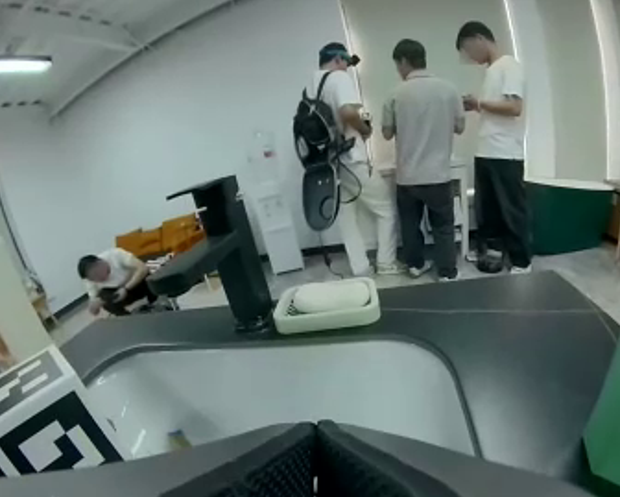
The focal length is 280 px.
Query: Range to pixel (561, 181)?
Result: About 214.8 centimeters from the camera.
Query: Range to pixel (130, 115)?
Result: About 330.5 centimeters from the camera.
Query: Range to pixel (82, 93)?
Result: About 331.7 centimeters from the camera.
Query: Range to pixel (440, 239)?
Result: About 203.7 centimeters from the camera.
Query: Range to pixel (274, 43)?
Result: About 275.3 centimeters from the camera.
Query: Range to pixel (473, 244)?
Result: About 258.2 centimeters from the camera.
